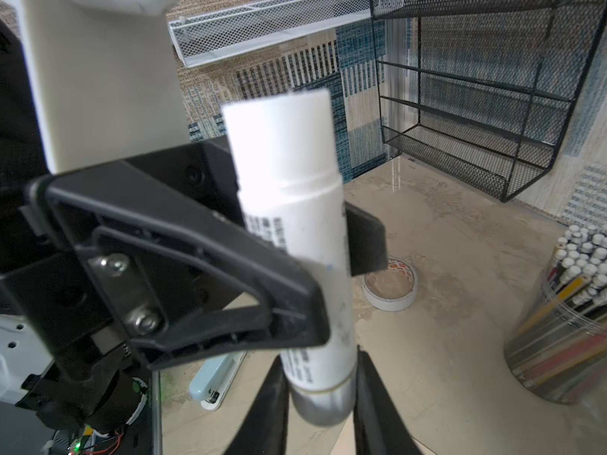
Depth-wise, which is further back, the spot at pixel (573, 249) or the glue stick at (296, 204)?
the spot at pixel (573, 249)
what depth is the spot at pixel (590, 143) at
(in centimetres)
38 centimetres
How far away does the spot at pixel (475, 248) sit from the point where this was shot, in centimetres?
45 centimetres
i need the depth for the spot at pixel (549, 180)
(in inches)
18 inches
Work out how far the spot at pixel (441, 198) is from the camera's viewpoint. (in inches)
22 inches
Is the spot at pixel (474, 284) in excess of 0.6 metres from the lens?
no
